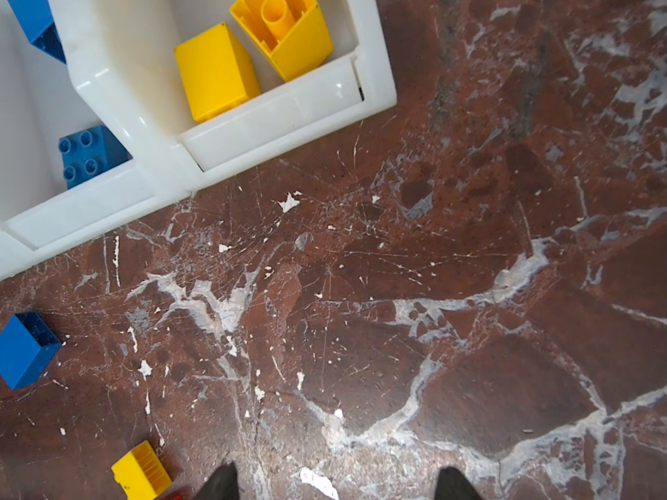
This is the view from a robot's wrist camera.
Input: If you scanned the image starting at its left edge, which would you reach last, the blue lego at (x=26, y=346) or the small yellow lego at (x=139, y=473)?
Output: the small yellow lego
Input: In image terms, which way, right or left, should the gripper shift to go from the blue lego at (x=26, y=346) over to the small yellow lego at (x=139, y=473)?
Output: right
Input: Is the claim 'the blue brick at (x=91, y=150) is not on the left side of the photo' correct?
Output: no
